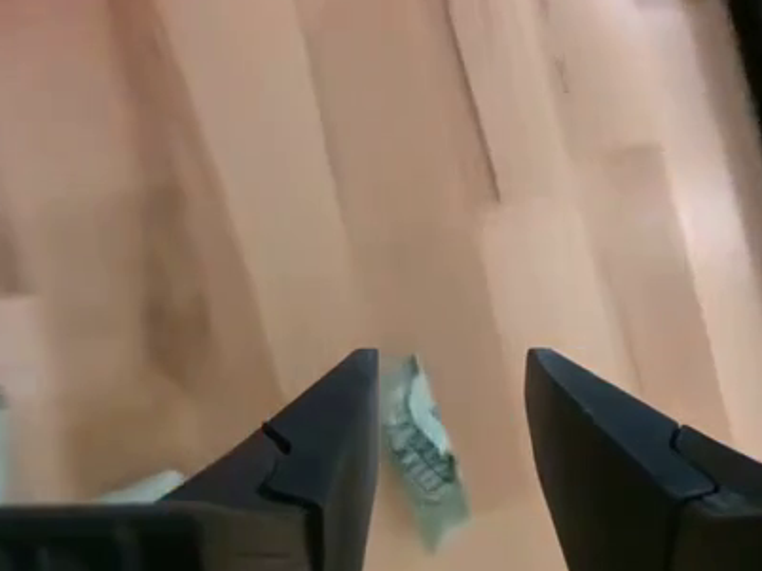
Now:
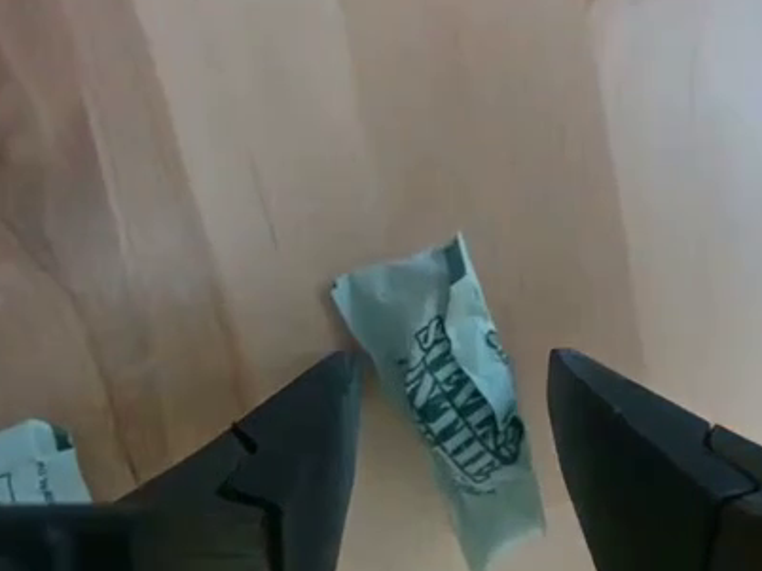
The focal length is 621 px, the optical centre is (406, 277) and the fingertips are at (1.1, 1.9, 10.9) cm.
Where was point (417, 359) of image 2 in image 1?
[393, 422]
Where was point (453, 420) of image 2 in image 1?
[416, 457]
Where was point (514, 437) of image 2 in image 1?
[449, 467]
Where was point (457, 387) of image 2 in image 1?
[417, 439]
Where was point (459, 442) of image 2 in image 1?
[420, 470]
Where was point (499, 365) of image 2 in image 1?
[439, 425]
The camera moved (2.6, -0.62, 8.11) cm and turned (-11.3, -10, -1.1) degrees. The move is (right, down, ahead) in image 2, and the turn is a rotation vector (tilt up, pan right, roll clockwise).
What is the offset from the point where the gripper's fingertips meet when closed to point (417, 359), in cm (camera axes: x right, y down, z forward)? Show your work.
In image 1: (393, 422)
Lens distortion: small
Corrected for the turn = (393, 422) rotated by (11.3, 10, 1.1) degrees = (500, 298)
Parallax in x = 500 - 417 = 83 px
Pixels from centre = 500 - 406 = 94 px
Depth = (focal length · move right - pixels from centre · move ahead) / parallax = (621 · 2.6 - 94 · 8.11) / 83 = (1614.6 - 762.34) / 83 = 852.26 / 83 = 10.3 cm
Right of the camera = (x - centre x) · depth / focal length = (417 - 406) · 10.3 / 621 = 0.2 cm
Down from the camera = (y - centre y) · depth / focal length = (359 - 277) · 10.3 / 621 = 1.4 cm
From the fingertips = (right, down, depth) - fingertips = (0.2, 1.4, 10.3) - (1.1, 1.9, 10.9) = (-0.9, -0.5, -0.6) cm
Would the fingertips close on that exact spot? yes
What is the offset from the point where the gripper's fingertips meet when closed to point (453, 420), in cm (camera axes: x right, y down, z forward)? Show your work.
In image 1: (416, 457)
Lens distortion: small
Corrected for the turn = (416, 457) rotated by (11.3, 10, 1.1) degrees = (522, 333)
Parallax in y = 333 - 420 = -87 px
Pixels from centre = 333 - 277 = 56 px
Depth = (focal length · move down - pixels from centre · move ahead) / parallax = (621 · (-0.62) - 56 · 8.11) / (-87) = (-385.02 - 454.16) / (-87) = -839.18 / (-87) = 9.6 cm
Right of the camera = (x - centre x) · depth / focal length = (453 - 406) · 9.6 / 621 = 0.7 cm
Down from the camera = (y - centre y) · depth / focal length = (420 - 277) · 9.6 / 621 = 2.2 cm
From the fingertips = (right, down, depth) - fingertips = (0.7, 2.2, 9.6) - (1.1, 1.9, 10.9) = (-0.4, 0.3, -1.3) cm
Would the fingertips close on that exact spot? yes
